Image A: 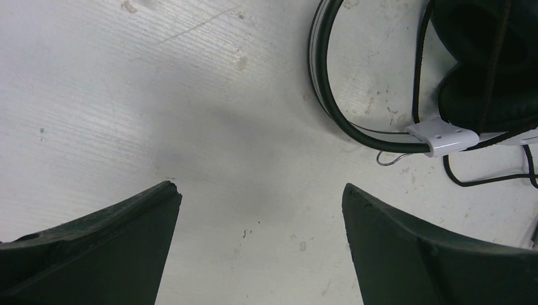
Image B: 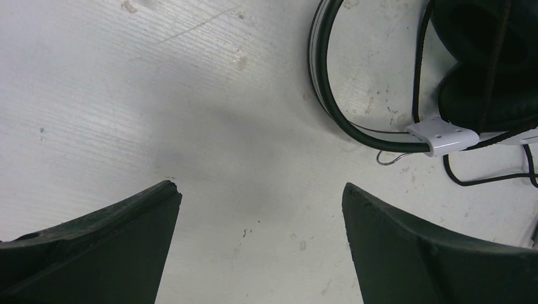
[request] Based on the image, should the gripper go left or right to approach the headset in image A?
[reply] right
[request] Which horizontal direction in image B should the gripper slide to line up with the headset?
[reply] right
